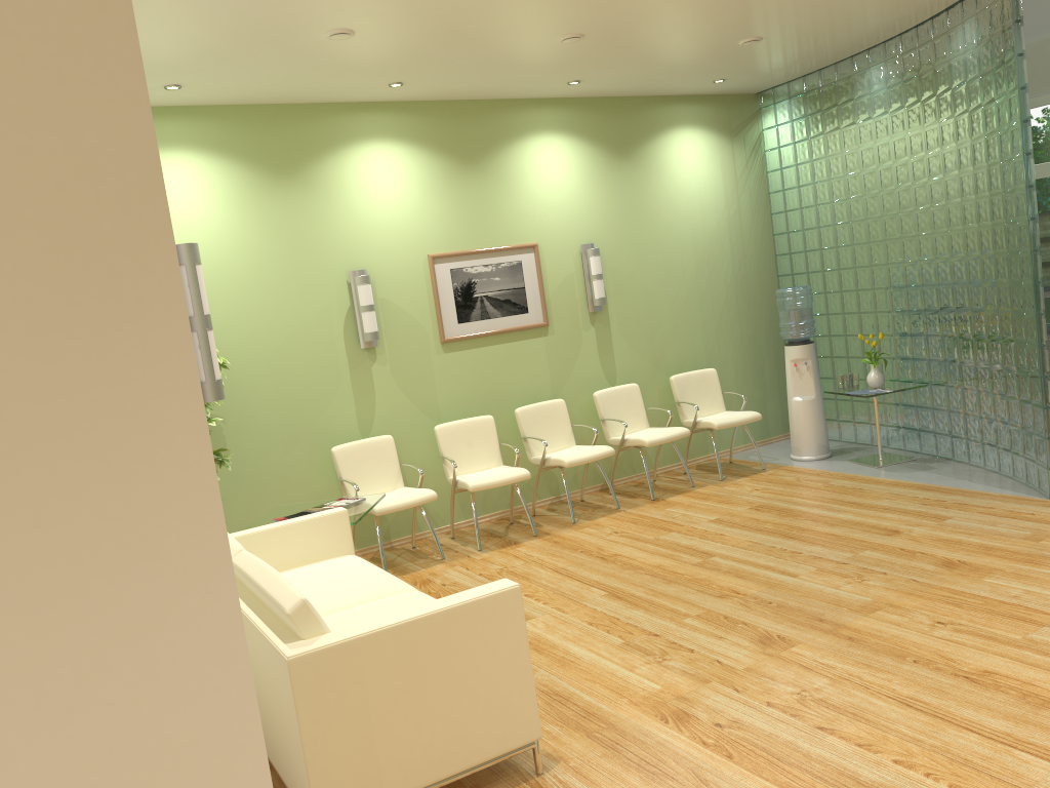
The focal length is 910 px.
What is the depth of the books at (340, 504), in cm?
577.7
